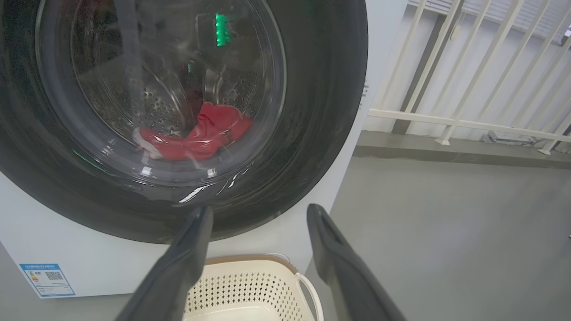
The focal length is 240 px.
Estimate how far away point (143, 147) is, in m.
0.414
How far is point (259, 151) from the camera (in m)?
0.375
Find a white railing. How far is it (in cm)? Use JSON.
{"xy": [504, 92], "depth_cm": 123.4}
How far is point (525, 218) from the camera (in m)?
0.931
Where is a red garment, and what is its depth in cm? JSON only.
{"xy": [222, 127], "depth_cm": 42.1}
